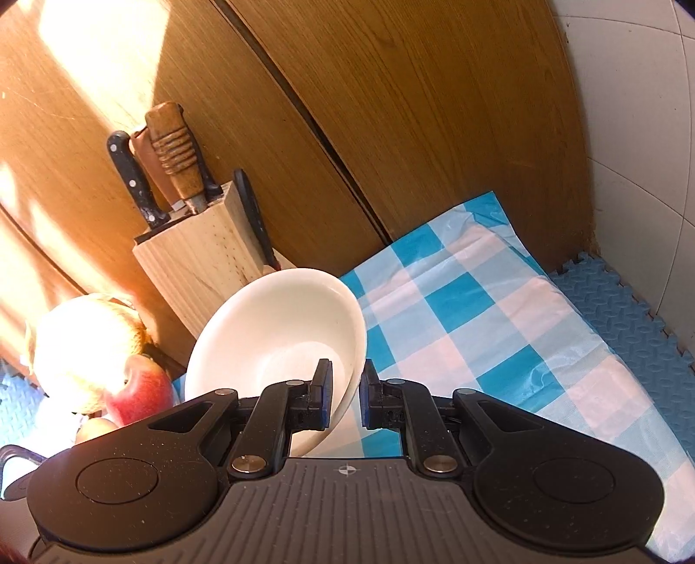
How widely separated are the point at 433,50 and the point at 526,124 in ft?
0.544

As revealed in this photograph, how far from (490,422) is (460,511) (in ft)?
0.104

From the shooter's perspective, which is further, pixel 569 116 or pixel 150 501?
pixel 569 116

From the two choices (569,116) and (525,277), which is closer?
(525,277)

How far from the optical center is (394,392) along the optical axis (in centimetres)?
10.1

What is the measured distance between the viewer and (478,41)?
266mm

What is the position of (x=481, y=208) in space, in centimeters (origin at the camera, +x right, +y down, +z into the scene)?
(17.4, -11.0, 38.4)

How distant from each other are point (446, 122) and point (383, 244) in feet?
0.584

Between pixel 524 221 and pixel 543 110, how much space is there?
0.178 m

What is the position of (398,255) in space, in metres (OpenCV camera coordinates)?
(0.066, -0.047, 0.399)

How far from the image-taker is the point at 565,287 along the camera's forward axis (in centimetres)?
53.2

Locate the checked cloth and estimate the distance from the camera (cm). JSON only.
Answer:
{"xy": [478, 330], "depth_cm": 27.9}

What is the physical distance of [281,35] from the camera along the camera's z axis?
9.30 inches

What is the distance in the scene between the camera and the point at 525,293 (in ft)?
0.903

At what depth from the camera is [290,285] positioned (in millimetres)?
176

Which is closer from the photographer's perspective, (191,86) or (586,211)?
(191,86)

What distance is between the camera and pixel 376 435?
26.1cm

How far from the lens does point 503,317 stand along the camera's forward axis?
0.272 meters
